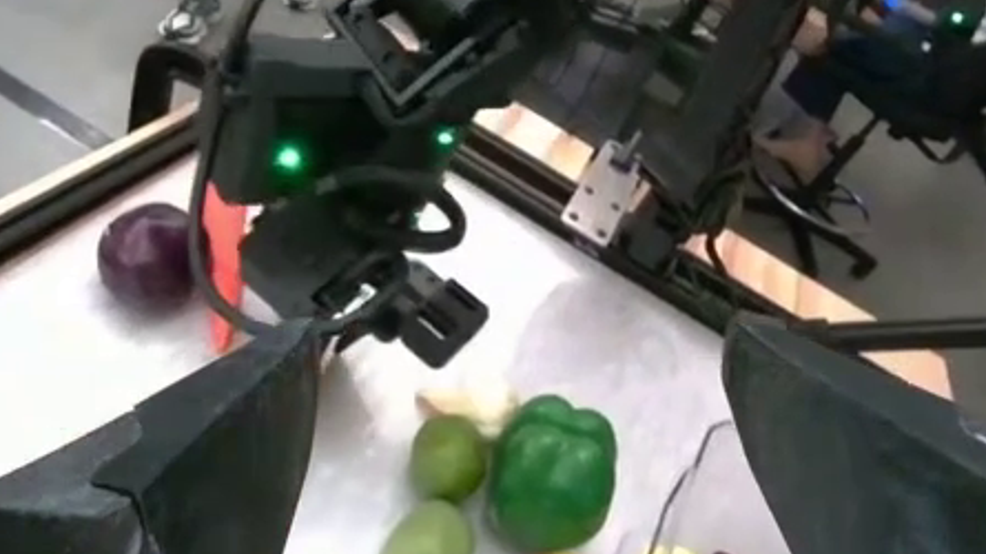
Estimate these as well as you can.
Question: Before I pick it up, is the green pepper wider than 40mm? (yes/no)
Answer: Yes

